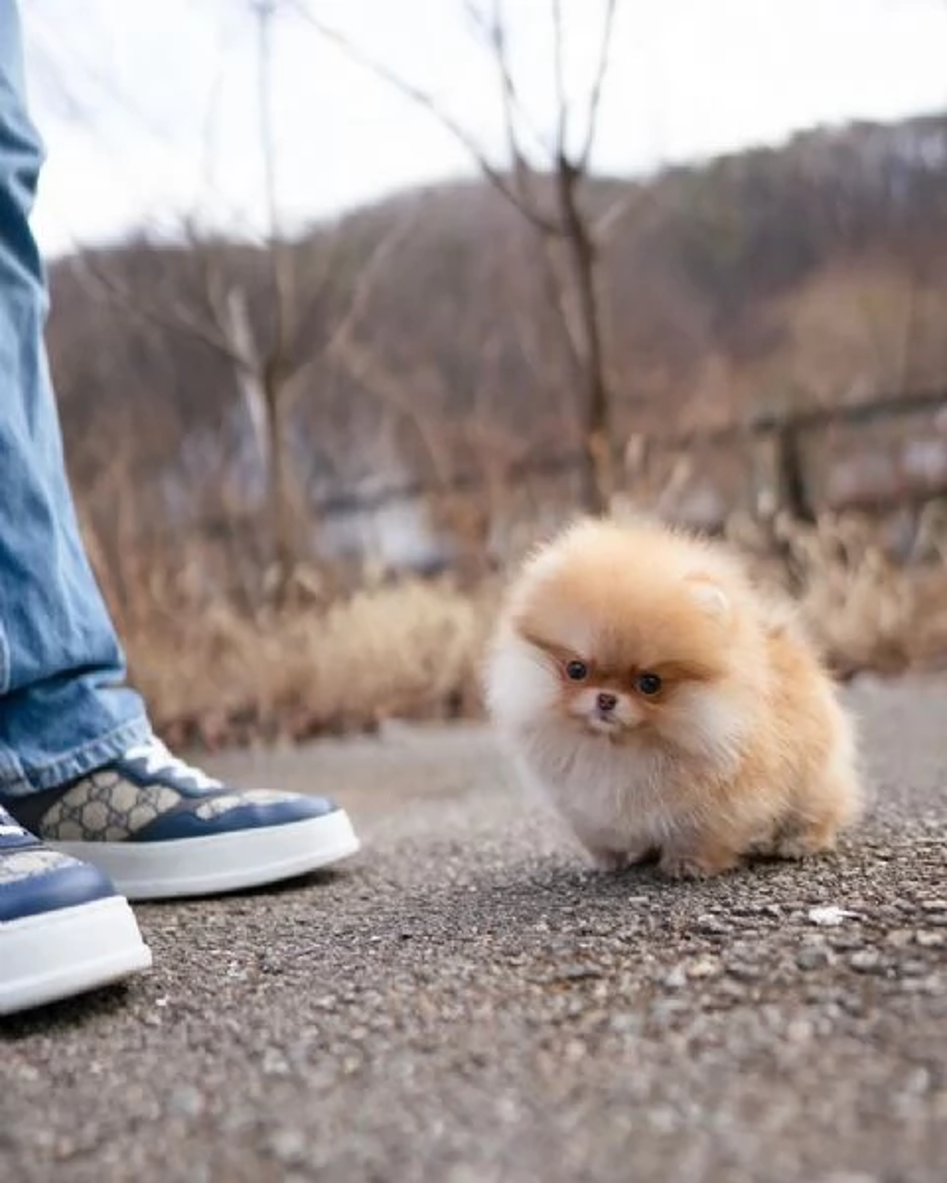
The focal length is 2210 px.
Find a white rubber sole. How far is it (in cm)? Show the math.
Position in the image: (221, 856)
Opposite edges: (48, 844), (356, 844)
Apparent size = 356 − 48 = 308 px
Physical size ≈ 19.6 cm
Depth = focal length × physical size ÷ apparent size = 2210 × 19.6 ÷ 308 = 140.6 cm
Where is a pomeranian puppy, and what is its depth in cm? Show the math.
Position in the image: (667, 702)
Opposite edges: (521, 572), (829, 848)
Apparent size = √((829 − 521)² + (848 − 572)²) = 414 px
Physical size ≈ 25.1 cm
Depth = focal length × physical size ÷ apparent size = 2210 × 25.1 ÷ 414 = 134.0 cm
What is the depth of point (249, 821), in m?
1.42
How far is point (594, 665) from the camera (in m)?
1.33
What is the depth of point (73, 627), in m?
1.37
